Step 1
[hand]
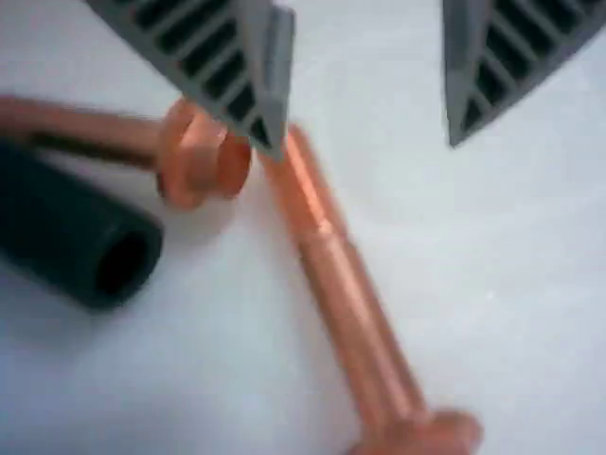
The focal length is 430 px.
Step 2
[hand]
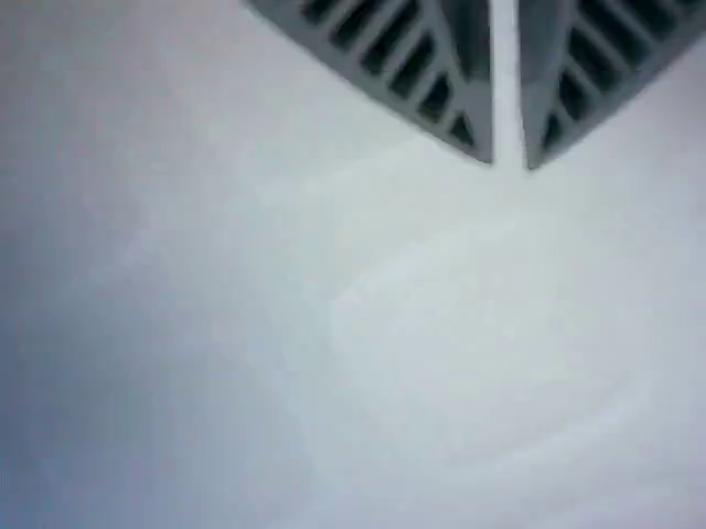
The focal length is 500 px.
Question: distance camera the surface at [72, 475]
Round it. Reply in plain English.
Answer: Maybe 0.17 m.

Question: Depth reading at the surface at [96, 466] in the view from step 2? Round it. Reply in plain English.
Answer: It's roughly 0.17 m from the lens.

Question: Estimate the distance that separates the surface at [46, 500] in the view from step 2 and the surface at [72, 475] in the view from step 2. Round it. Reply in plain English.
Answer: ~0.01 m

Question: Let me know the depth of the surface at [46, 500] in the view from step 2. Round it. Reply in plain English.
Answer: The surface at [46, 500] in the view from step 2 sits about 0.16 m away.

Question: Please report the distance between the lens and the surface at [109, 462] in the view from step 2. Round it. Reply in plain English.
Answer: Somewhere near 0.17 m.

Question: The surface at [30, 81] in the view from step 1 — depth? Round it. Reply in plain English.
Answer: That's 0.18 m.

